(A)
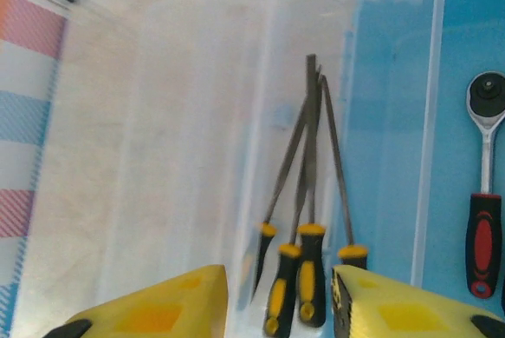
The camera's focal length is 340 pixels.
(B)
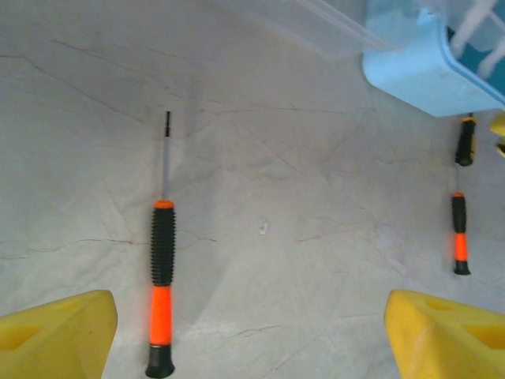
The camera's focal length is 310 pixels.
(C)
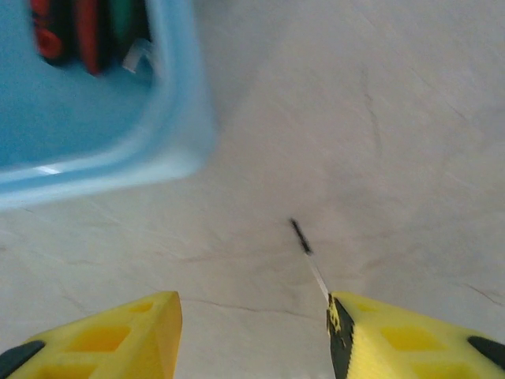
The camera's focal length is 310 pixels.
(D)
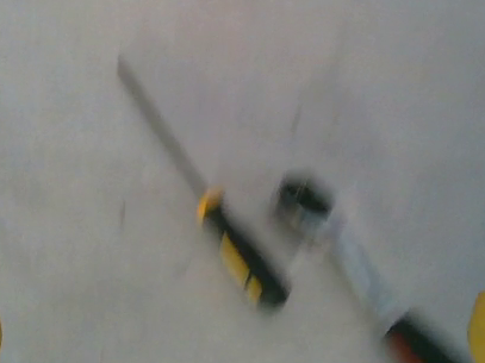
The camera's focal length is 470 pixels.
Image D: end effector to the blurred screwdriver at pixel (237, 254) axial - 99 millimetres
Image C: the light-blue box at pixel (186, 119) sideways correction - Left 16 millimetres
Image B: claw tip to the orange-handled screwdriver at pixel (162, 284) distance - 90 millimetres
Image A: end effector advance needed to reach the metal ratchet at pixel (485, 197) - 117 millimetres
